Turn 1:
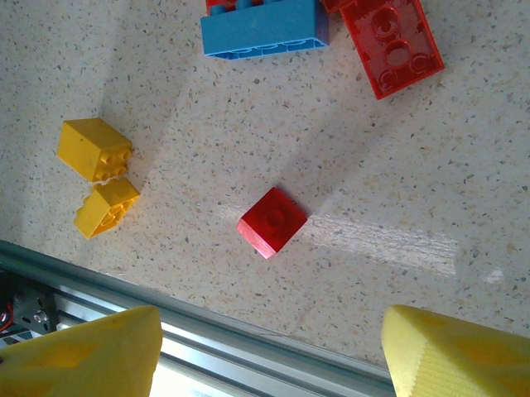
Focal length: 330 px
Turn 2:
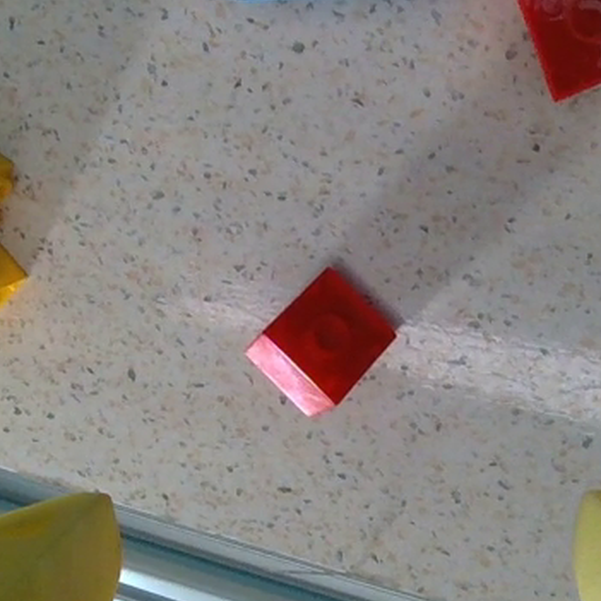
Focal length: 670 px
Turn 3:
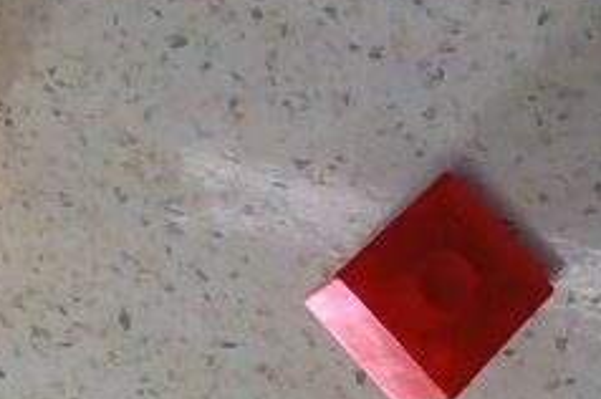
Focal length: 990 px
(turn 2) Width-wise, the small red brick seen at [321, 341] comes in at forty-two millimetres.
